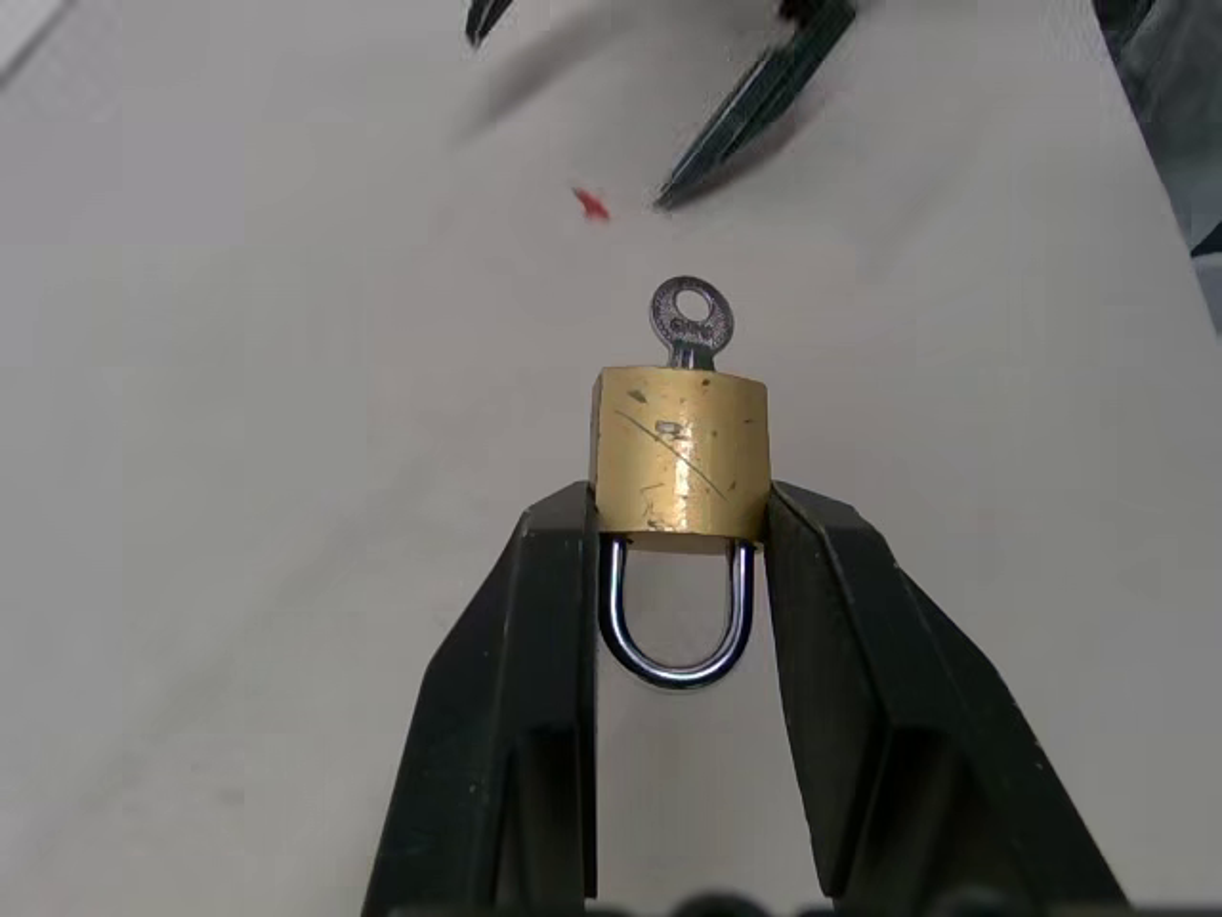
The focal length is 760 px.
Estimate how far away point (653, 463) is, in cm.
9.4
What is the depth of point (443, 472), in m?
0.168
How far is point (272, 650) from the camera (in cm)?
14.8
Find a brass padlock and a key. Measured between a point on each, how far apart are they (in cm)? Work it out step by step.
Brass padlock: at (680, 449), depth ≈ 9.4 cm
Key: at (688, 319), depth ≈ 10.4 cm
Difference in the image plane ≈ 1.8 cm
Depth difference = 10.4 − 9.4 = 1.0 cm
Straight-line distance = √(difference in the image plane² + depth difference²) = √(1.8² + 1.0²) = 2.1 cm
